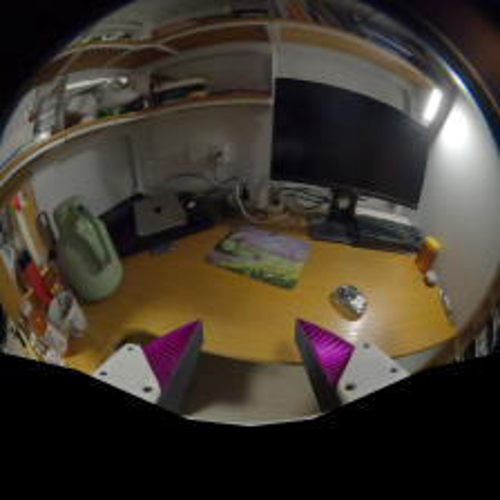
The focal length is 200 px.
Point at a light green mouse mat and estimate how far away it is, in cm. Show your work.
Location: (260, 253)
Edges: (221, 240), (301, 267)
Apparent span = sqrt((301 - 221)^2 + (267 - 240)^2) = 84 px
Physical span: about 26.2 cm
Depth = focal length * physical span / apparent span = 200 * 26.2 / 84 = 62.4 cm
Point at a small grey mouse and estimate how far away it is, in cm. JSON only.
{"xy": [349, 300], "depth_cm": 40.4}
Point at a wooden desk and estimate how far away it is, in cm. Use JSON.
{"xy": [213, 302], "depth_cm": 43.4}
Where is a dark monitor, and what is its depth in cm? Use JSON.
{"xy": [347, 141], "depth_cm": 45.2}
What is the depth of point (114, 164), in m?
0.67
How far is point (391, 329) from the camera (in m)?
0.35
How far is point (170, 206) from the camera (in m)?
0.69
